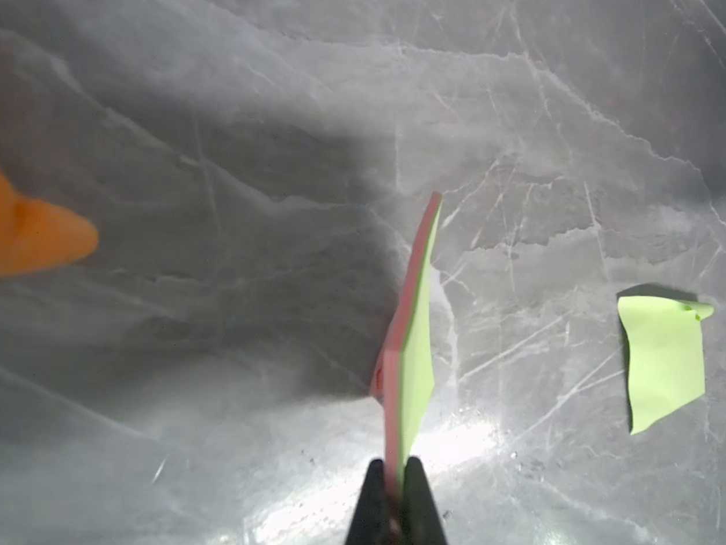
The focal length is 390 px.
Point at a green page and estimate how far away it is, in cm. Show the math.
Pixel: (659, 320)
Edges: (664, 298), (676, 409)
Apparent size = √((676 − 664)² + (409 − 298)²) = 112 px
Actual size ≈ 6.4 cm
Distance = focal length × actual size / apparent size = 390 × 6.4 / 112 = 22.3 cm
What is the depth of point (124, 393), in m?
0.12
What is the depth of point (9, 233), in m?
0.08
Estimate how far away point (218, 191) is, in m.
0.13
